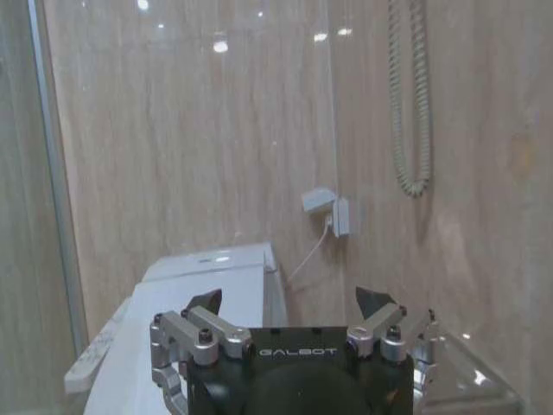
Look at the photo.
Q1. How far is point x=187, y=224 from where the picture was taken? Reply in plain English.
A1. The distance between the lens and point x=187, y=224 is 39.8 in.

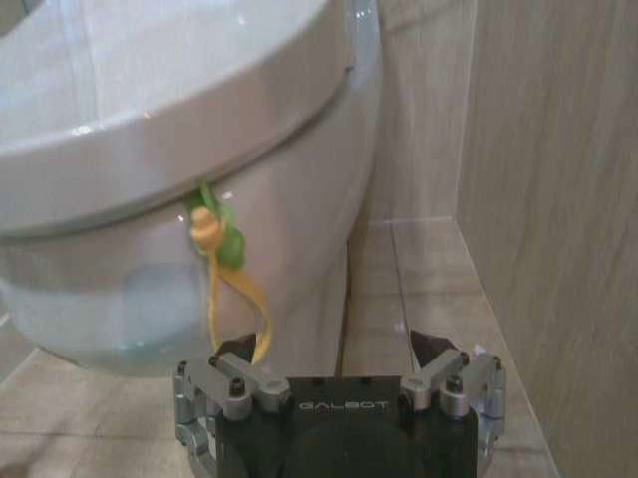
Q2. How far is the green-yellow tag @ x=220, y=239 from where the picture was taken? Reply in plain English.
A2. The distance between the lens and the green-yellow tag @ x=220, y=239 is 7.7 in.

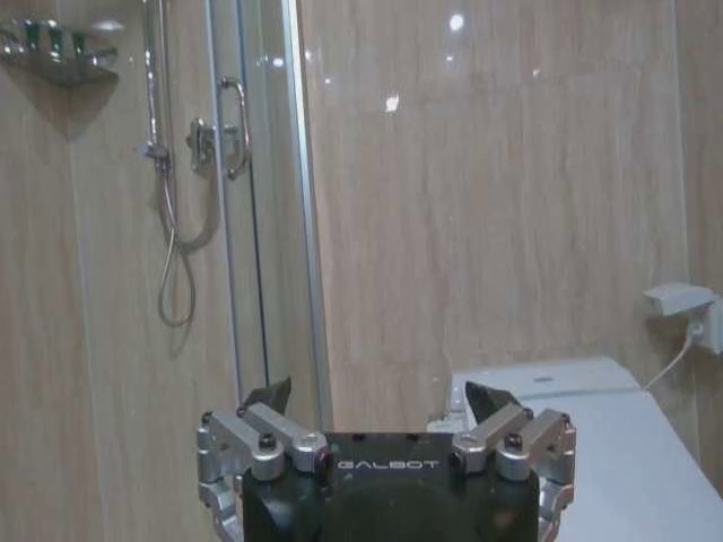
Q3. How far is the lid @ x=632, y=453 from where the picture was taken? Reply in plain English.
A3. The distance between the lens and the lid @ x=632, y=453 is 25.6 in.

